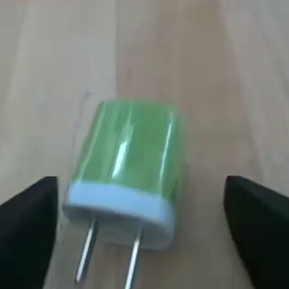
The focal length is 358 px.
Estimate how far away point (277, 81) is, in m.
0.132
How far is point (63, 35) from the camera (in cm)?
16.5
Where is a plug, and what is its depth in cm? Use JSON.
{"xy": [127, 171], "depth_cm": 9.0}
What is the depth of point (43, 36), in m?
0.167
